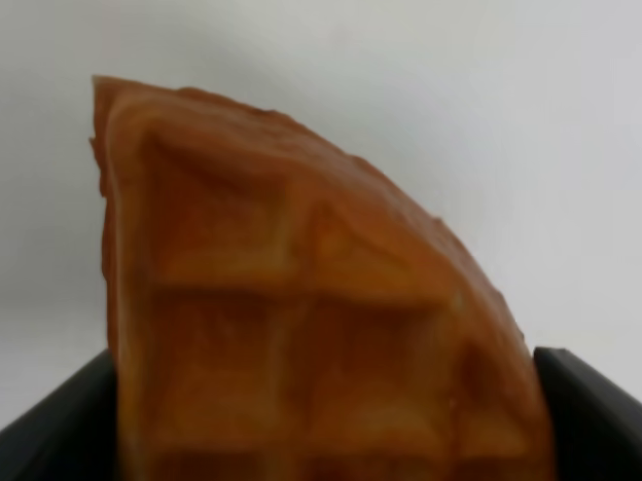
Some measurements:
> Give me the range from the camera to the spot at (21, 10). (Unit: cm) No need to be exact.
16 centimeters
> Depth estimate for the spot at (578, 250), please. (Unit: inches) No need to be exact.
7 inches
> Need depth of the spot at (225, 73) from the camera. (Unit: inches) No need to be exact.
7 inches
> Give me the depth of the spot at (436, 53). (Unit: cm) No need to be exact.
17 centimeters
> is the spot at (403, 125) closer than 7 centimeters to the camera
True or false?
false
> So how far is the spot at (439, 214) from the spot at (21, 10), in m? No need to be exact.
0.12 meters
